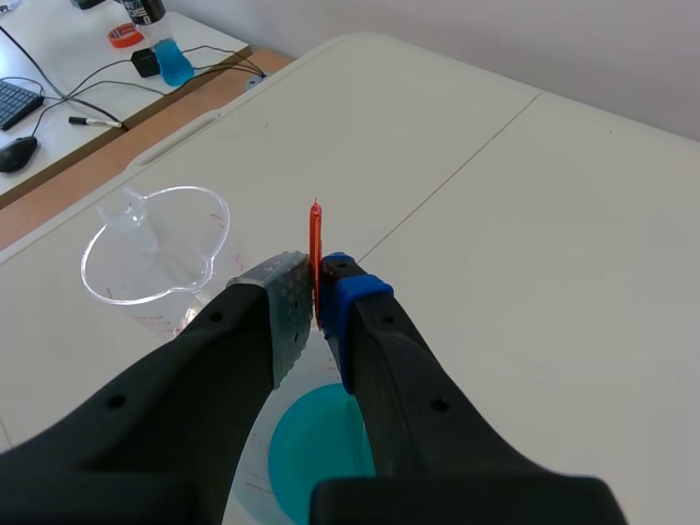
- If someone blew on the blue solution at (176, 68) from the side facing away from the middle of the photo, which way would it drift in the image, right or left?
- right
- When the keyboard at (18, 101) is dragged toward the photo's centre, which side of it leads, right or left?
- right
